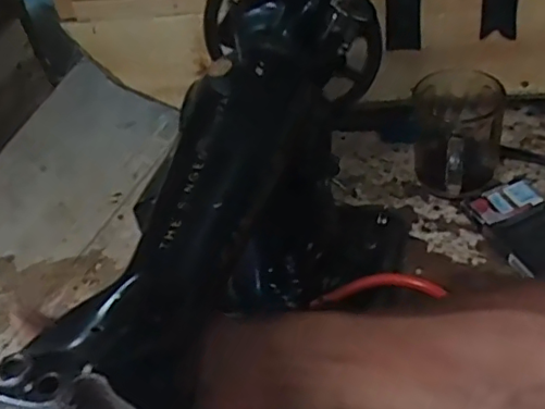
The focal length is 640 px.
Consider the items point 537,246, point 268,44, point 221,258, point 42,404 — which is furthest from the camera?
point 537,246

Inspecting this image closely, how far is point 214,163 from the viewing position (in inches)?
13.32

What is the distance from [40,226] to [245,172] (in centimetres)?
30.8

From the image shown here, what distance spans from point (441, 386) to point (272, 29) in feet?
0.815

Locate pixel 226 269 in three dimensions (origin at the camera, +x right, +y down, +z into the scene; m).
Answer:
(-0.023, 0.033, 0.324)

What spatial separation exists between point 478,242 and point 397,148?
0.446 feet

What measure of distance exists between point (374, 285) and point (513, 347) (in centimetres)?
14.1

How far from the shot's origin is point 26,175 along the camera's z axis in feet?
2.095

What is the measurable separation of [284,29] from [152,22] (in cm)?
19.5

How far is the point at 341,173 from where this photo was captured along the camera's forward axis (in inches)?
22.57

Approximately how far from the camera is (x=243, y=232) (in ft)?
1.097

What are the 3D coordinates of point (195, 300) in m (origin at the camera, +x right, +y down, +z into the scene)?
(-0.036, 0.045, 0.299)

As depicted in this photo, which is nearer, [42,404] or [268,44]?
[42,404]

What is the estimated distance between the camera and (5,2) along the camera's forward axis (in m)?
0.856

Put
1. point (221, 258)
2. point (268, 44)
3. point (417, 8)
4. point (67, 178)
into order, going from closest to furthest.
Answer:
point (221, 258) < point (268, 44) < point (417, 8) < point (67, 178)

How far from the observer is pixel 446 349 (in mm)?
347

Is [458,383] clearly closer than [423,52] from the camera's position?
Yes

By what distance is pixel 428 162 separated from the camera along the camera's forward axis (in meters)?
0.524

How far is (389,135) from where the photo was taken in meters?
0.595

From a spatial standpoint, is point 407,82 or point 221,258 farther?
point 407,82

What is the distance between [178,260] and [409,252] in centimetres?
24.9

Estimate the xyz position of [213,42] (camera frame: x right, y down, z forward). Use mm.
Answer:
(-45, -125, 492)

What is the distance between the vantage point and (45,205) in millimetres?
603
